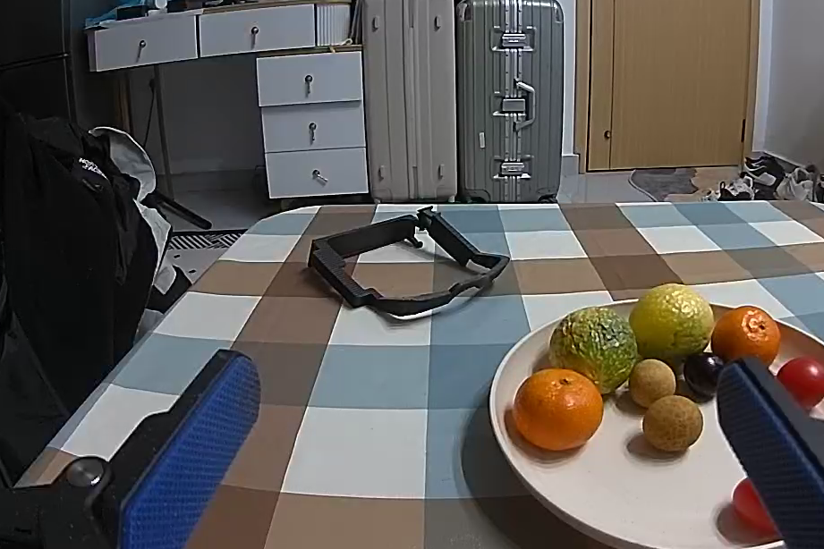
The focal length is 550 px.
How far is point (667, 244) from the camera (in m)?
0.568
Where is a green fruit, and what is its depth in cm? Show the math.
Position in the image: (593, 343)
Endpoints: (559, 322), (633, 365)
Size in pixels = √((633 - 559)² + (365 - 322)²) = 86 px
Physical size ≈ 5.1 cm
Depth = focal length × physical size / size in pixels = 550 × 5.1 / 86 = 32.6 cm
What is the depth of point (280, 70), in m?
1.910
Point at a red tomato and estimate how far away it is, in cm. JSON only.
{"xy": [802, 375], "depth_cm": 27.8}
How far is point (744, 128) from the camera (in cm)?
281.5
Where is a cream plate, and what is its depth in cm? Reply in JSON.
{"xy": [643, 501], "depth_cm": 23.6}
